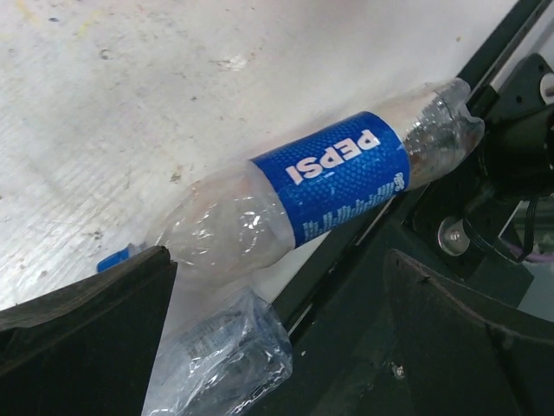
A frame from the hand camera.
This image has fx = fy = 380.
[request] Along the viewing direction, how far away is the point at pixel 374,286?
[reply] 26.3 centimetres
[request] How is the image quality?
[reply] The image is slightly soft, but the main objects are clear enough to make out.
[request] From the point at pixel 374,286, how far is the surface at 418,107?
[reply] 12.4 centimetres
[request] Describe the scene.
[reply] A clear plastic bottle with a blue label and a blue cap lies on a worn, whitish surface, with another clear plastic item below it. Two dark gripper fingers reach in from the lower left and lower right. Black hardware and a dark area are visible on the right side.
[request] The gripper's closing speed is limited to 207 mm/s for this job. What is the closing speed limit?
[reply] The closing speed limit is 207 mm/s.
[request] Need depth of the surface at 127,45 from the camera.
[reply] 22.6 centimetres
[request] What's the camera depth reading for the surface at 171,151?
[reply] 23.0 centimetres
